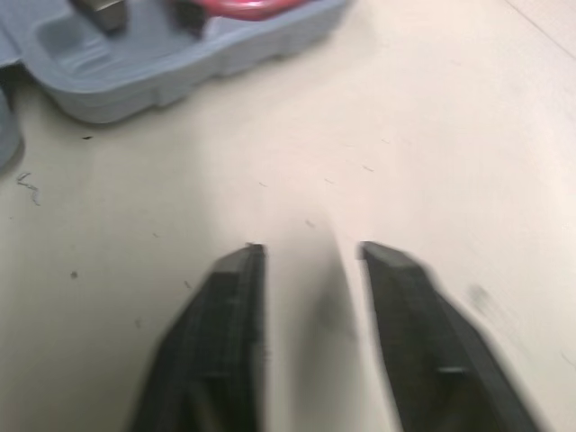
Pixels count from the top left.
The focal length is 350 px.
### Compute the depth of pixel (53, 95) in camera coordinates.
Estimated at 10 centimeters.

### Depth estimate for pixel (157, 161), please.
It's 11 centimeters away.

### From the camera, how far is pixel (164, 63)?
I'd estimate 11 centimeters.

